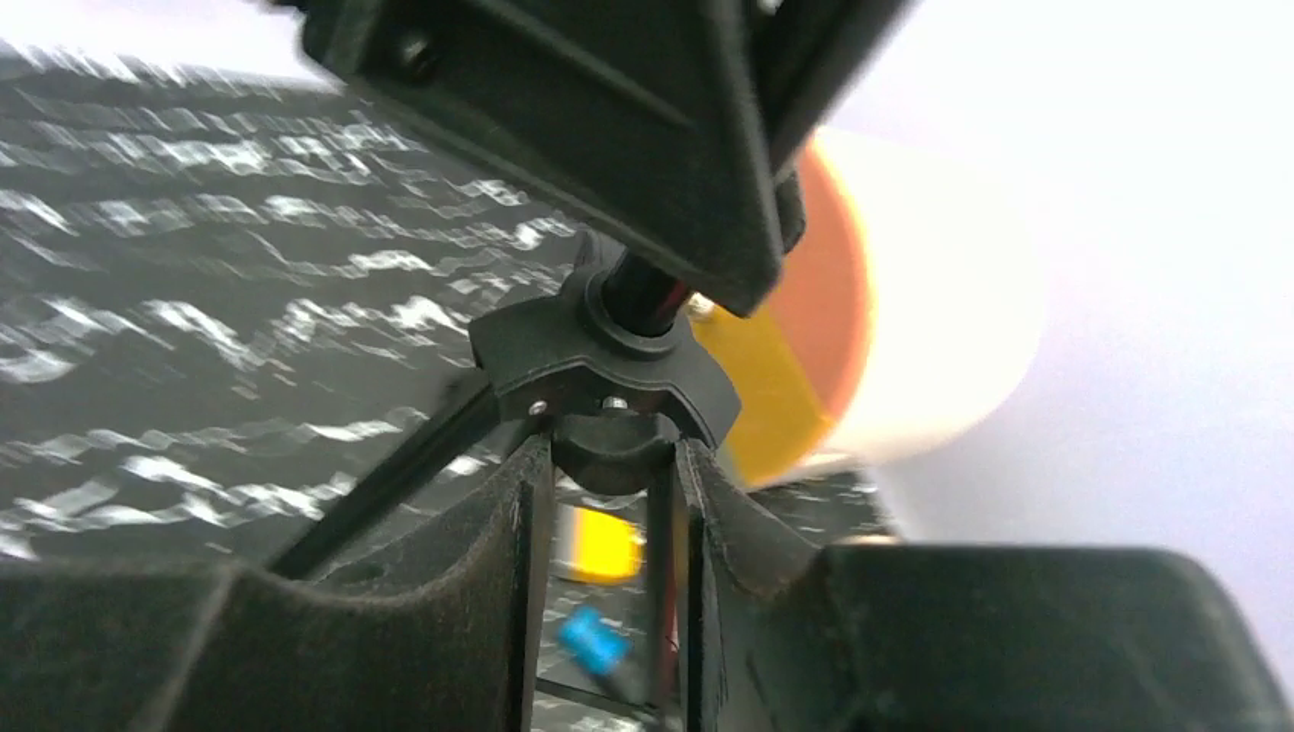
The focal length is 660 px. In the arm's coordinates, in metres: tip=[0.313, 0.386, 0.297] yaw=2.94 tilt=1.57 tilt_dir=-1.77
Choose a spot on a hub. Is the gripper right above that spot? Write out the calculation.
Hub: pixel (603, 359)
Going straight down, the gripper lands at: (613, 450)
Error right in the picture ≈ -0.008 m
Error up in the picture ≈ 0.016 m
Picture right, in the arm's axes = (cos(yaw), sin(yaw)) = (cos(2.94), sin(2.94)) = (-0.980, 0.200)
Picture up, in the arm's axes = (-sin(yaw), cos(yaw)) = (-0.200, -0.980)
Move = error right · picture right + error up · picture up = -0.008 · (-0.980, 0.200) + 0.016 · (-0.200, -0.980) = (0.005, -0.017) m
New position = tip + move = (0.313, 0.386) + (0.005, -0.017) = (0.318, 0.369) m
Distance to move = √(0.005² + (-0.017)²) = 0.018 m
Lined up (within 0.02 m)? 0.018 < 0.02, so yes
